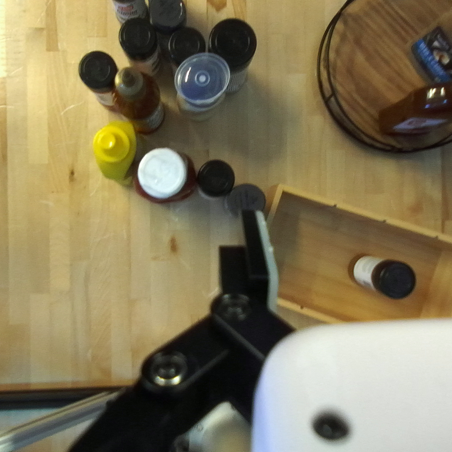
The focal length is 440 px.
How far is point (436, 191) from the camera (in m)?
0.636
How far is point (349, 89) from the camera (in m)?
0.606
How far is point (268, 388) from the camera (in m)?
0.084
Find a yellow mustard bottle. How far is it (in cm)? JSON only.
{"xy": [114, 140], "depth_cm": 47.2}
